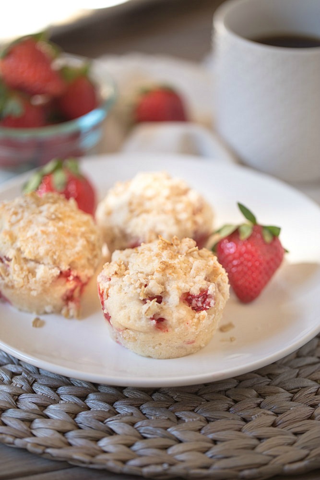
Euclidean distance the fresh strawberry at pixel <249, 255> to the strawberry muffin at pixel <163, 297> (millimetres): 67
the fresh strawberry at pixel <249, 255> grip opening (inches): 1.5
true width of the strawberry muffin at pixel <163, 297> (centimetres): 6.6
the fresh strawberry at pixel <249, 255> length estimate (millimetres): 53
